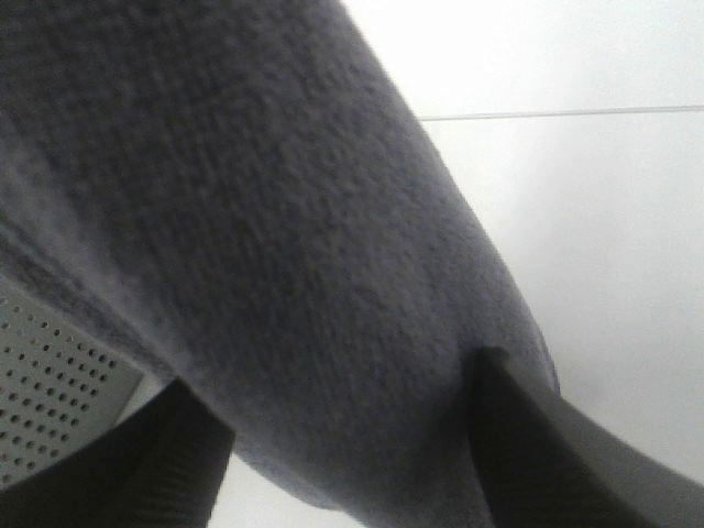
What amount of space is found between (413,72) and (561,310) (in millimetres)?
281

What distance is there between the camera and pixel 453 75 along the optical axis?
0.490 m

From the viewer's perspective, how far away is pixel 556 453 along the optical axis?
7.9 centimetres

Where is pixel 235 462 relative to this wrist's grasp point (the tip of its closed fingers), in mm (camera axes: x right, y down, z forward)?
(-73, 104, 224)

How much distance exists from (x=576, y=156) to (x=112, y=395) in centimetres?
35.3

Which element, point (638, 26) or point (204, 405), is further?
point (638, 26)

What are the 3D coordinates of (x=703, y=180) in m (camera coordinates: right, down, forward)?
(0.218, -0.040, 0.345)

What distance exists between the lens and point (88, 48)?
0.224 feet

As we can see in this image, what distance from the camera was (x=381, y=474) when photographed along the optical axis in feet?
0.354

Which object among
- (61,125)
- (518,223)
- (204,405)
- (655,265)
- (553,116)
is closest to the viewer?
(61,125)

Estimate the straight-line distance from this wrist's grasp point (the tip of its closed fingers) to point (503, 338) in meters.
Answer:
0.036

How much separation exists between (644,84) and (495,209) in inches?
5.76

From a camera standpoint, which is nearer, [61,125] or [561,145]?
[61,125]

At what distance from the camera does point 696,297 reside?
0.305 m

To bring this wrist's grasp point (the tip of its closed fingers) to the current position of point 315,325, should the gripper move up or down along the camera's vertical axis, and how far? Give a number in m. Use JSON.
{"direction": "up", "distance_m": 0.018}

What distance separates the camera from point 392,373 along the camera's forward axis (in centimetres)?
10.1

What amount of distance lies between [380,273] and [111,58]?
0.052 m

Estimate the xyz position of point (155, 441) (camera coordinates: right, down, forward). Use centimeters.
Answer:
(-2.8, 2.8, 8.0)

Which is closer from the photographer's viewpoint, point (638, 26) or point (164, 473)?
point (164, 473)

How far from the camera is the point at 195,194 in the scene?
0.075 meters

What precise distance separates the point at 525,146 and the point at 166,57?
0.377 m

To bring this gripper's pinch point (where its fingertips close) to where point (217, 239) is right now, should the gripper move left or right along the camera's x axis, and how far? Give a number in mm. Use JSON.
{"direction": "left", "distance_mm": 19}

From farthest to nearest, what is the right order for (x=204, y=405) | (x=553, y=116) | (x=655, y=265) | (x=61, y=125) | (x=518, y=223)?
(x=553, y=116)
(x=518, y=223)
(x=655, y=265)
(x=204, y=405)
(x=61, y=125)

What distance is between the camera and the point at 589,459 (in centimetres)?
7.6

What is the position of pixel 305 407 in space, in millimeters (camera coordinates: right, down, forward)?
(-8, 27, 92)

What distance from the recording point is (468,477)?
129 millimetres

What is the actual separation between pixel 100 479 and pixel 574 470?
0.061 m
